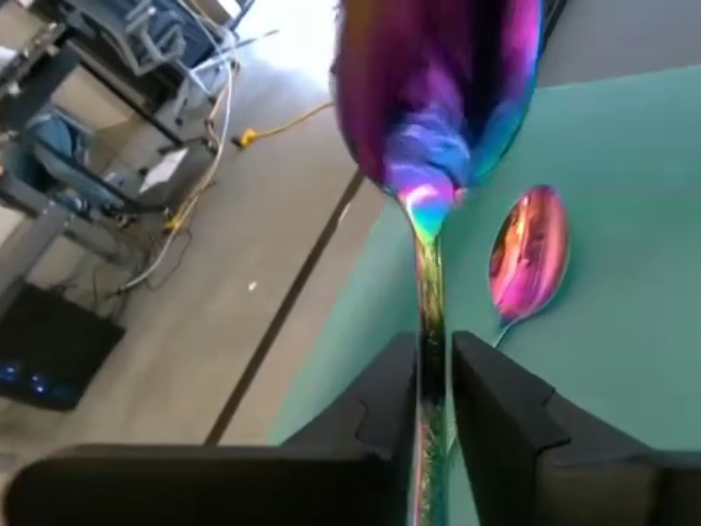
Q1. How much more remote from the camera is the point at (136, 129) than the point at (503, 329)?
A1. 3.55 m

Q2. What's the depth to the point at (193, 69)?
A2. 3.71 m

Q3. Compared with the point at (82, 269), is the point at (85, 389) closer to the camera? Return a boolean.
A3. true

